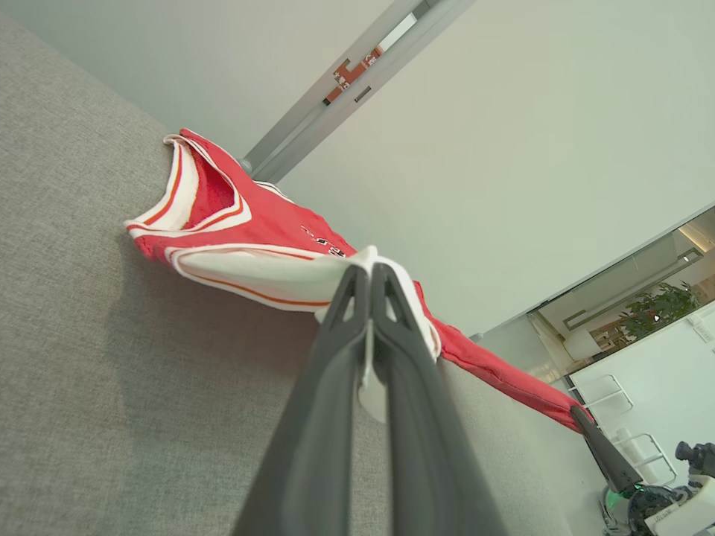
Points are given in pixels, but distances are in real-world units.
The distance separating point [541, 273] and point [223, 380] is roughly 1102 mm.
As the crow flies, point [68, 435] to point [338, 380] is 150 mm.
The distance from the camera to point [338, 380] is 69 mm.
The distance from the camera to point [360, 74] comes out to 615 mm.
